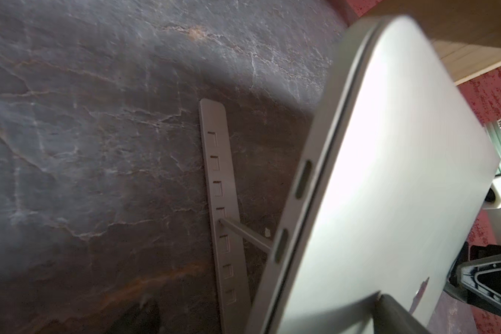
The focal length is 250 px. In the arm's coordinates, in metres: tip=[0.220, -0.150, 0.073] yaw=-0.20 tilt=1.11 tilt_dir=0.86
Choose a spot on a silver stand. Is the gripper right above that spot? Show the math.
Silver stand: at (231, 231)
Spot straight below the gripper: (265, 307)
Error right in the image ≈ 0.029 m (as if seen from straight overhead; perspective puts the point's pixel left of the landing spot)
Error up in the image ≈ 0.039 m
Image right, in the arm's axes = (cos(yaw), sin(yaw)) = (cos(-0.20), sin(-0.20)) = (0.980, -0.199)
Image up, in the arm's axes = (-sin(yaw), cos(yaw)) = (0.199, 0.980)
Move = error right × image right + error up × image up = 0.029 × (0.980, -0.199) + 0.039 × (0.199, 0.980) = (0.036, 0.032) m
New position = tip + move = (0.220, -0.150) + (0.036, 0.032) = (0.256, -0.118) m
Distance to move = √(0.036² + 0.032²) = 0.048 m
Lined up (within 0.02 m)? 0.048 ≥ 0.02, so no
